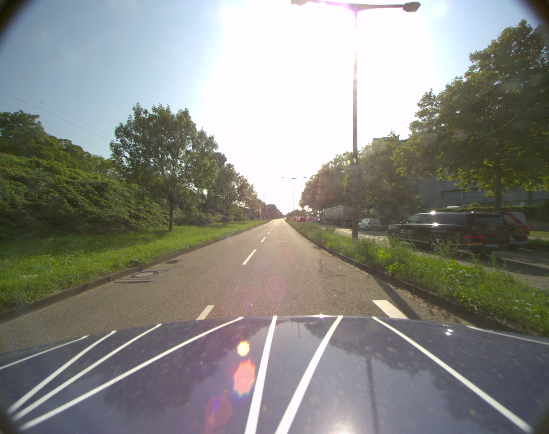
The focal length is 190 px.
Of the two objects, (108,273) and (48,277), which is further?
(108,273)

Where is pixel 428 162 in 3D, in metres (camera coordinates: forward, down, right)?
(14.48, -4.24, 11.46)

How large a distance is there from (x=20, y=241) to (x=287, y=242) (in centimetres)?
1223

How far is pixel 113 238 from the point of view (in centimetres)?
1061

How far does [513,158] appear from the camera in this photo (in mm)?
12911

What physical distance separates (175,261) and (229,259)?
2229mm

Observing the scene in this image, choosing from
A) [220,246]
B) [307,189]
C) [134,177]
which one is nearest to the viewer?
[220,246]

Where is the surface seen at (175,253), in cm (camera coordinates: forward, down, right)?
(826, 145, -431)

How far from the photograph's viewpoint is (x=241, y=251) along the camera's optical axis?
975cm

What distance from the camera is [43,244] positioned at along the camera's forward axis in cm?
808

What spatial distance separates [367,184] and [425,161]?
12.2 metres

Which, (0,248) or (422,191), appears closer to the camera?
(0,248)

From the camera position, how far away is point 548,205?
25614 millimetres

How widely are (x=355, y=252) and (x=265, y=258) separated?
11.3 ft

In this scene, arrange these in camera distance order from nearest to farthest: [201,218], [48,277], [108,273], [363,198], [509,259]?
[48,277], [108,273], [509,259], [201,218], [363,198]

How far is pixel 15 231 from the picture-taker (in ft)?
27.6

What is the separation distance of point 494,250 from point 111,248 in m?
14.2

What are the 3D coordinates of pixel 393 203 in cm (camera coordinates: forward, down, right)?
(2605, -214, 1589)

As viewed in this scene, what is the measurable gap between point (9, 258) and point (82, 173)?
62.1 ft

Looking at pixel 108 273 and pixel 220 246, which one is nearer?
pixel 108 273

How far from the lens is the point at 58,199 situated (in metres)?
11.3

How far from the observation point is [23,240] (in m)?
8.11

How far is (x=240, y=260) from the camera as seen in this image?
24.9 feet
